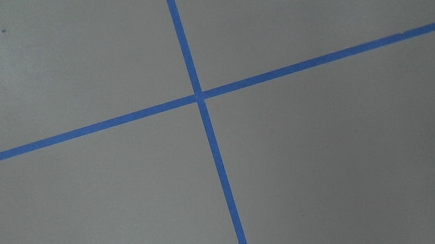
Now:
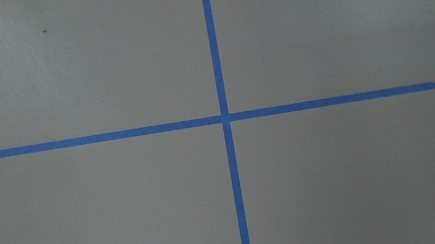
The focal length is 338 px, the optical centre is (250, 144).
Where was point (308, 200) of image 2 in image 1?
[289, 166]
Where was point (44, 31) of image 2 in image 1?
[3, 31]
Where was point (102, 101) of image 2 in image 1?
[75, 95]
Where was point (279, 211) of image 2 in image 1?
[263, 180]
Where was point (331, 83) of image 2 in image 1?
[300, 47]
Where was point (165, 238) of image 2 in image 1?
[158, 219]
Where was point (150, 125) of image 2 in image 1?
[126, 113]
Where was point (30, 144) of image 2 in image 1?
[12, 147]
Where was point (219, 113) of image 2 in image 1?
[192, 93]
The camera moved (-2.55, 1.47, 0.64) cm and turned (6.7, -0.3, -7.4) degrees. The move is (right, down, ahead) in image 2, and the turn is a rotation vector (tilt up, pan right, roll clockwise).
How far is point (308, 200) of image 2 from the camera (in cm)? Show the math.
In image 1: (289, 166)
Lens distortion: small
Corrected for the turn = (289, 166) rotated by (-6.7, 0.3, 7.4) degrees = (286, 211)
Disparity in x = 286 - 308 = -22 px
Pixels from centre = 286 - 250 = 36 px
Depth = (focal length * move right - pixels from centre * move ahead) / disparity = (338 * (-2.55) - 36 * 0.64) / (-22) = (-861.9 - 23.04) / (-22) = -884.94 / (-22) = 40.2 cm
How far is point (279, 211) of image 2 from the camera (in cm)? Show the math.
In image 1: (263, 180)
Lens distortion: small
Corrected for the turn = (263, 180) rotated by (-6.7, 0.3, 7.4) degrees = (258, 222)
Disparity in x = 258 - 279 = -21 px
Pixels from centre = 258 - 250 = 8 px
Depth = (focal length * move right - pixels from centre * move ahead) / disparity = (338 * (-2.55) - 8 * 0.64) / (-21) = (-861.9 - 5.12) / (-21) = -867.02 / (-21) = 41.3 cm
